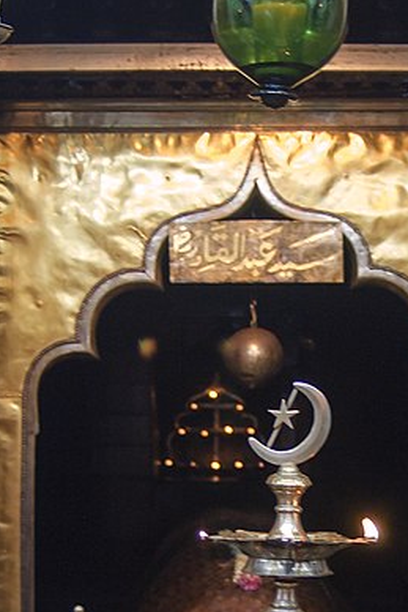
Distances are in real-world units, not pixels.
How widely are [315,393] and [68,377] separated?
5.01 m

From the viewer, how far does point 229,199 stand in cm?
605

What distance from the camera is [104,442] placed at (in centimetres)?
911

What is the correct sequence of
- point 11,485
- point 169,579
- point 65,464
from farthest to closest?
point 65,464 > point 169,579 > point 11,485

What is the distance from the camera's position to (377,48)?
19.3 ft

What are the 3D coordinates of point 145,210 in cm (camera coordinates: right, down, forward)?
(-22, -37, 607)

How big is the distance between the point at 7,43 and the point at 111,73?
1.34 feet

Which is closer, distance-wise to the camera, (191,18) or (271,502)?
(191,18)

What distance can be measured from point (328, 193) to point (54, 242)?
1.07m

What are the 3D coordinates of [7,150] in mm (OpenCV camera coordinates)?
(-757, -595, 6105)

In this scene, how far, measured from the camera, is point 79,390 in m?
8.97

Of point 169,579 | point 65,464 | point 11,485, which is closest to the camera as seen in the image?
point 11,485

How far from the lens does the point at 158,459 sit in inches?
358

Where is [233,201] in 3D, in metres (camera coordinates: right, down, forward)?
(0.12, -0.40, 6.04)

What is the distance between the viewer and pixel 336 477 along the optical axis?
363 inches

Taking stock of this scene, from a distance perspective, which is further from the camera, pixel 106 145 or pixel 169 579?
pixel 169 579

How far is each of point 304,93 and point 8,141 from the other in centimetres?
116

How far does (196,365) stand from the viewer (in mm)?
9130

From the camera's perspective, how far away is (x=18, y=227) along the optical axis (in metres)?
6.09

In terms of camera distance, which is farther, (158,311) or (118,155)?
(158,311)

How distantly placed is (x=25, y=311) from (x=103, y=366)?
9.94 feet

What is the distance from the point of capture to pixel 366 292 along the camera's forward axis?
29.3 ft

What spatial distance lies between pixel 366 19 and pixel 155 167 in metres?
1.03
